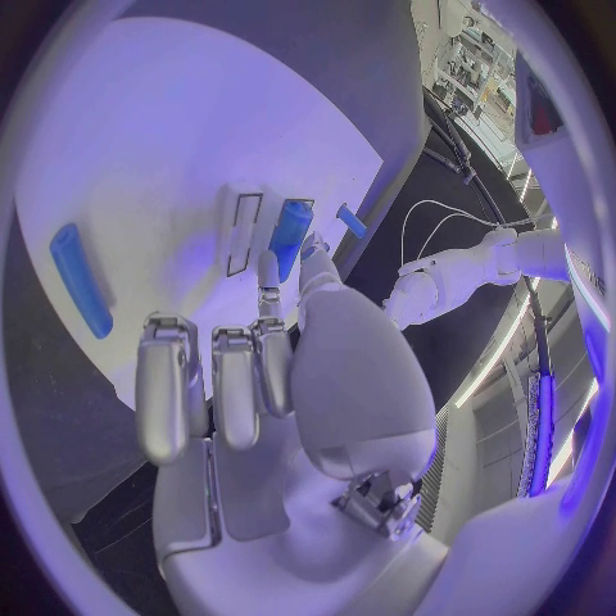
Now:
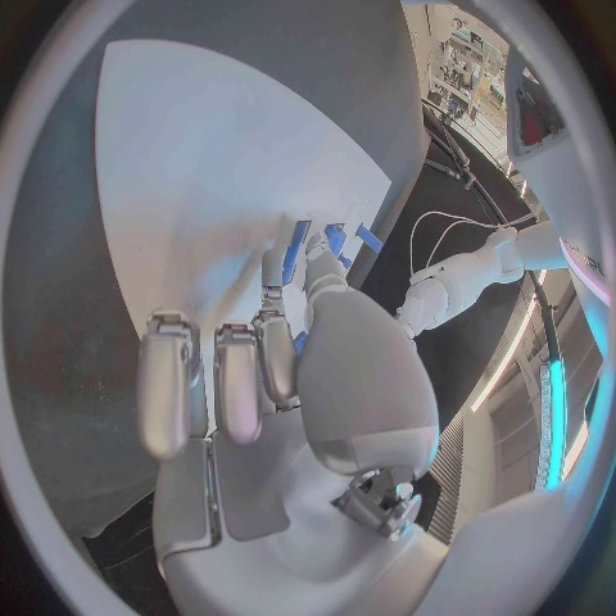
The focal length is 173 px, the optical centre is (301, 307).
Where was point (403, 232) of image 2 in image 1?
[395, 220]
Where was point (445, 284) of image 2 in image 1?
[436, 279]
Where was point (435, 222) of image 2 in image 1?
[430, 212]
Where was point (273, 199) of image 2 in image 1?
[206, 170]
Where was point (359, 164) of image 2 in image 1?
[339, 133]
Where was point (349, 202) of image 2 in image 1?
[326, 177]
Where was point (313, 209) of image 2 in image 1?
[272, 183]
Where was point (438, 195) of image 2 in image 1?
[434, 186]
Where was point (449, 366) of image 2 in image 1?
[435, 361]
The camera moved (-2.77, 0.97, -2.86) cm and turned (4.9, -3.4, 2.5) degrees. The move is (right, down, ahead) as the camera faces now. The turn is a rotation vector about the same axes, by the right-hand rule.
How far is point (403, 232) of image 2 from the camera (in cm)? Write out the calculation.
In image 1: (395, 220)
Lens distortion: too large to triangulate
Estimated depth ≈ 63.9 cm
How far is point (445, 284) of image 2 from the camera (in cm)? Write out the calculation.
In image 1: (436, 279)
Lens distortion: too large to triangulate
Estimated depth ≈ 31.8 cm
